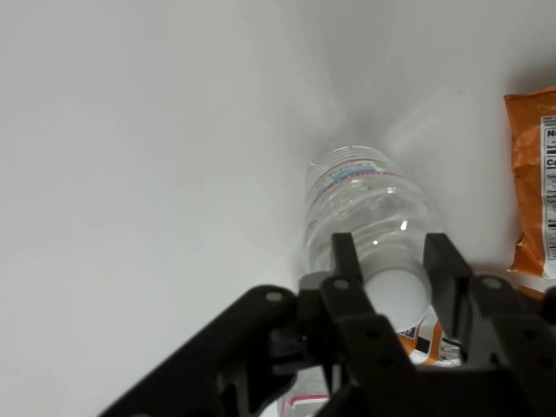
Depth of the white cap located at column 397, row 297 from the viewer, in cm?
15.4 cm
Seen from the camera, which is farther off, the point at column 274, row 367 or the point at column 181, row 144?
the point at column 181, row 144
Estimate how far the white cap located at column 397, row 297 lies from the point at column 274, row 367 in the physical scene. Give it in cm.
5.6 cm
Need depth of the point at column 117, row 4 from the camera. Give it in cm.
33.4 cm
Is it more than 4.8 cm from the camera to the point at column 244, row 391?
yes
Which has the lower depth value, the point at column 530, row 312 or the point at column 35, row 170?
the point at column 530, row 312
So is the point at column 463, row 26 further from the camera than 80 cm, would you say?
no
